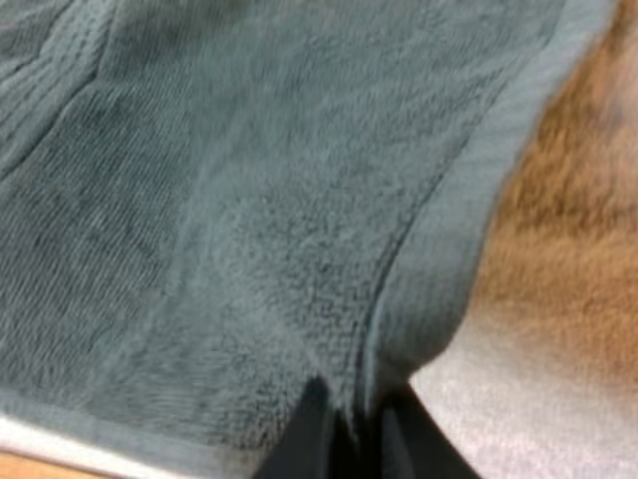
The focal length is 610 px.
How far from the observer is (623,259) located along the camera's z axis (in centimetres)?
21.8

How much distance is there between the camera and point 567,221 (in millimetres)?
224

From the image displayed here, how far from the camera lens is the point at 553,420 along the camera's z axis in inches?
9.20

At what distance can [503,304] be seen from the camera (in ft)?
0.774

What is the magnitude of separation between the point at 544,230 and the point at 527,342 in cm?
4.4

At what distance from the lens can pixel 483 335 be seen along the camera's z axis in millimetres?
240

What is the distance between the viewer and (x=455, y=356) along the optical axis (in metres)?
0.246

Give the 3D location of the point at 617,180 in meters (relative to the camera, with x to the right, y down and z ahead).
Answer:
(0.103, -0.024, 0.216)

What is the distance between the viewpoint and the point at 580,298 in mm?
225

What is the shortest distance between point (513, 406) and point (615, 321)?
1.98 inches

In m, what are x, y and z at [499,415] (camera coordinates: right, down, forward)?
(0.069, 0.066, 0.242)

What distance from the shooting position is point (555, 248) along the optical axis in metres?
0.227

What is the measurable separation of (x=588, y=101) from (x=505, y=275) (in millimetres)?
69

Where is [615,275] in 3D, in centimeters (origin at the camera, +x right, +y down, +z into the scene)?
(10.4, 1.0, 22.0)

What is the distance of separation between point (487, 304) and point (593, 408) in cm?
5.3

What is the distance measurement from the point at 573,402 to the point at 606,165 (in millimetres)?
89

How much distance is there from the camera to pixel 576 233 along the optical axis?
0.223m

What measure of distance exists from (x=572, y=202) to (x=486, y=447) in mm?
103
